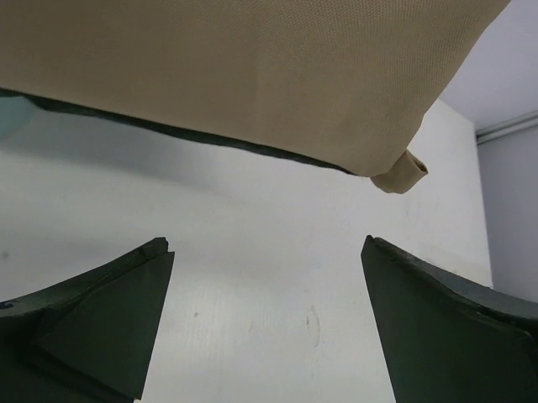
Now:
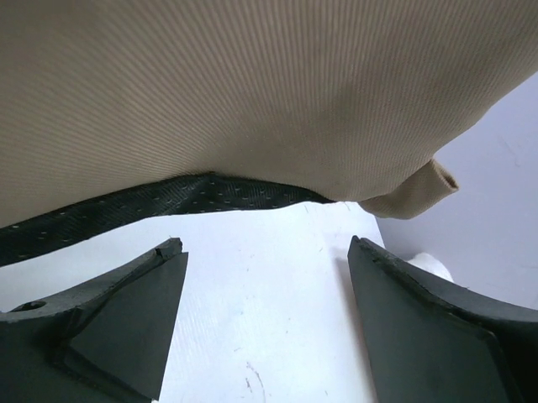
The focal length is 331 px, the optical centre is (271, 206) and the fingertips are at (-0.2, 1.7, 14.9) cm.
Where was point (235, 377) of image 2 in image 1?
[298, 312]
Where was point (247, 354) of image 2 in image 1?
[314, 299]
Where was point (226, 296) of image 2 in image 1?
[311, 247]
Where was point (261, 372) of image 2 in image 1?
[321, 320]
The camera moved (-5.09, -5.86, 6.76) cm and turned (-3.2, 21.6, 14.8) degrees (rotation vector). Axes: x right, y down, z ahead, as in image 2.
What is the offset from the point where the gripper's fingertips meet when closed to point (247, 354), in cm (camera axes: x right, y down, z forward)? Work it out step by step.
Same point in image 1: (314, 299)
Lens distortion: small
With the camera's turn undone = (314, 299) rotated by (3.2, -21.6, -14.8) degrees = (209, 282)
Shift in y = 282 - 354 = -72 px
Pixels from centre = 282 - 206 = 76 px
Depth = (focal length * move down - pixels from centre * move ahead) / shift = (331 * (-5.86) - 76 * 6.76) / (-72) = (-1939.66 - 513.76) / (-72) = -2453.42 / (-72) = 34.1 cm
Right of the camera = (x - centre x) * depth / focal length = (247 - 271) * 34.1 / 331 = -2.5 cm
Down from the camera = (y - centre y) * depth / focal length = (354 - 206) * 34.1 / 331 = 15.2 cm
From the fingertips = (right, down, depth) - fingertips = (-2.5, 15.2, 34.1) - (-0.2, 1.7, 14.9) = (-2.3, 13.5, 19.2) cm
Would closing now pinch that exact spot? no
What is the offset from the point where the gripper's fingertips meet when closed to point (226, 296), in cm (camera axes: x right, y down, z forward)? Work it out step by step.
Same point in image 1: (311, 247)
Lens distortion: small
With the camera's turn undone = (311, 247) rotated by (3.2, -21.6, -14.8) degrees = (193, 234)
Shift in y = 234 - 296 = -62 px
Pixels from centre = 234 - 206 = 28 px
Depth = (focal length * move down - pixels from centre * move ahead) / shift = (331 * (-5.86) - 28 * 6.76) / (-62) = (-1939.66 - 189.28) / (-62) = -2128.94 / (-62) = 34.3 cm
Right of the camera = (x - centre x) * depth / focal length = (226 - 271) * 34.3 / 331 = -4.7 cm
Down from the camera = (y - centre y) * depth / focal length = (296 - 206) * 34.3 / 331 = 9.3 cm
From the fingertips = (right, down, depth) - fingertips = (-4.7, 9.3, 34.3) - (-0.2, 1.7, 14.9) = (-4.5, 7.6, 19.4) cm
Would closing now pinch that exact spot? no
